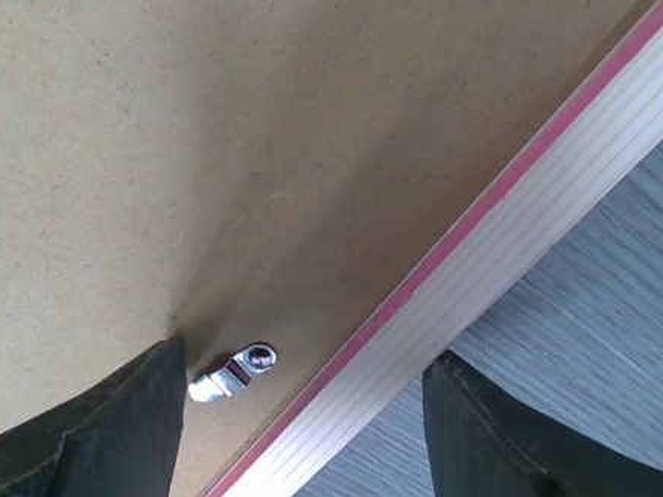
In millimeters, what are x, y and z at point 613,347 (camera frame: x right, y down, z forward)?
(67, 24, 157)

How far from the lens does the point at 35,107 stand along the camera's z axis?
0.402 feet

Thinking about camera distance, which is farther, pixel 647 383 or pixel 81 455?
pixel 647 383

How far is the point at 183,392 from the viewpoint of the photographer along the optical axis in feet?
0.453

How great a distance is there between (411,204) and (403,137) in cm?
1.4

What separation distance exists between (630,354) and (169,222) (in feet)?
0.365

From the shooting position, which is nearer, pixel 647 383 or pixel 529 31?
pixel 529 31

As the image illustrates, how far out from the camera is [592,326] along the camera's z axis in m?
0.154

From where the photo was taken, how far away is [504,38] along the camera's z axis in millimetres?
113

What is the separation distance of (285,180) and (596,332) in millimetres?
83

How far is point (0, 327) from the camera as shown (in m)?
0.148

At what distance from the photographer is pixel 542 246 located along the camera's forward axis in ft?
0.401

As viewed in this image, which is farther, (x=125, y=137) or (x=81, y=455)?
(x=125, y=137)

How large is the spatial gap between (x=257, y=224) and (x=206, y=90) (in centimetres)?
2.8

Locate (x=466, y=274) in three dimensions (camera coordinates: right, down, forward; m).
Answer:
(0.026, 0.005, 0.126)

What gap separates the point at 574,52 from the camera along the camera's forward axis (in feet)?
0.373

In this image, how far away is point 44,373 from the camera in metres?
0.155

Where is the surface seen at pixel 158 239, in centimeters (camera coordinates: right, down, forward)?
(-3.6, -0.2, 13.5)

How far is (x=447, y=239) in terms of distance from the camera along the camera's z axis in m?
0.128

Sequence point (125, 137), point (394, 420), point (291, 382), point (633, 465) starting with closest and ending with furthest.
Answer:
point (633, 465) → point (125, 137) → point (291, 382) → point (394, 420)

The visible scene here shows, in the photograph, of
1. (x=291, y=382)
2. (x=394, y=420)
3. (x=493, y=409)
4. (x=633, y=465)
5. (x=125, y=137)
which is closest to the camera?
(x=633, y=465)

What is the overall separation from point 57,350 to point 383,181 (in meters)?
0.086

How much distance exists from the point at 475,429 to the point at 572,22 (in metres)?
0.068
